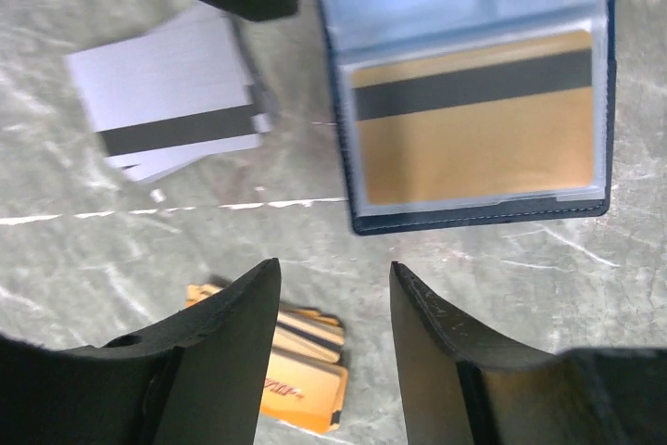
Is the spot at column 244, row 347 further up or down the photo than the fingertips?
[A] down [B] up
[A]
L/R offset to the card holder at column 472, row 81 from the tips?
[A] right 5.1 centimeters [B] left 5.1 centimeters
[A]
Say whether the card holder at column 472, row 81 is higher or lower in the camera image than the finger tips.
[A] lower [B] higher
[B]
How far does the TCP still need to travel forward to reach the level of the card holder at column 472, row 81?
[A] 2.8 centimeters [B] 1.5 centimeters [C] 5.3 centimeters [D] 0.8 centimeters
[C]
